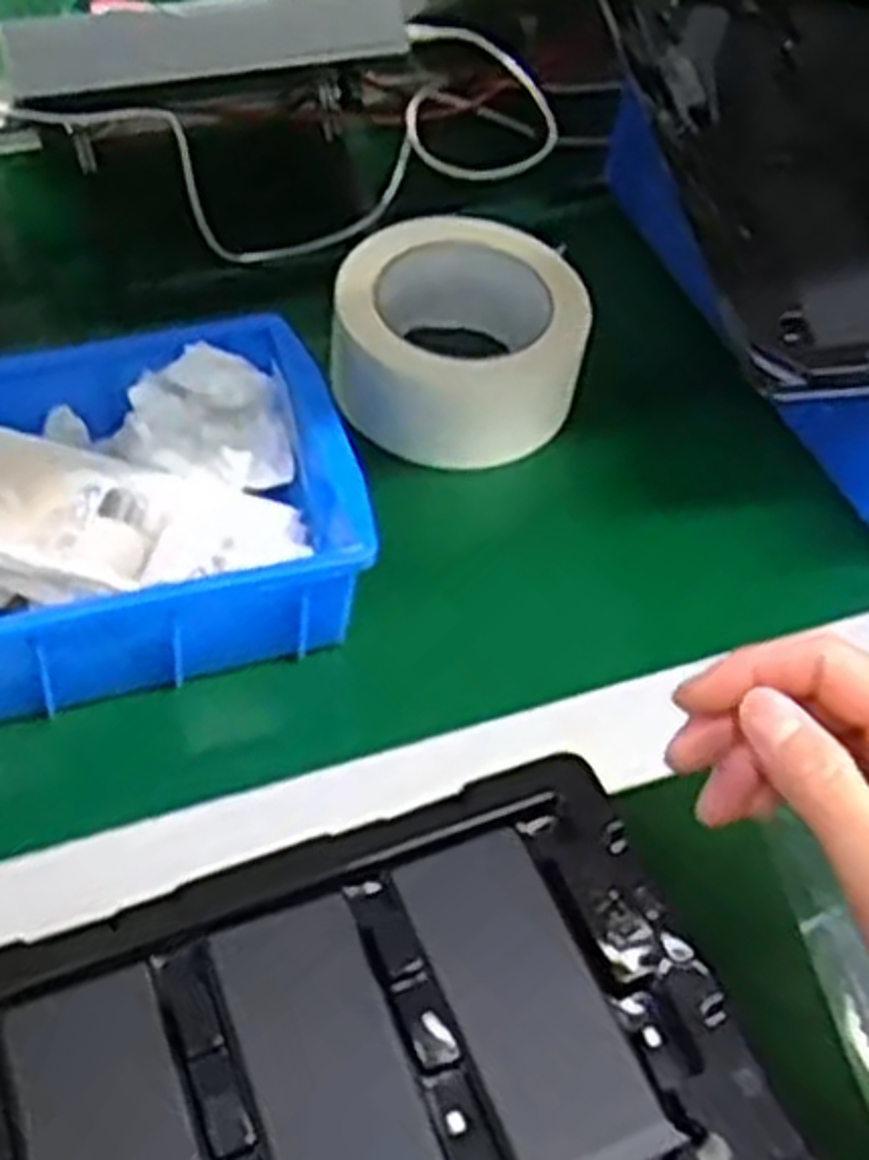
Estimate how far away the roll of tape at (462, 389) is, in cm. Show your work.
Edges: (330, 345), (588, 345)
True size ≈ 11.7 cm
Size in the image = 588 - 330 = 258 px
Focal length ≈ 1360 px
Distance = focal length · true size / size in the image = 1360 · 11.7 / 258 = 61.7 cm
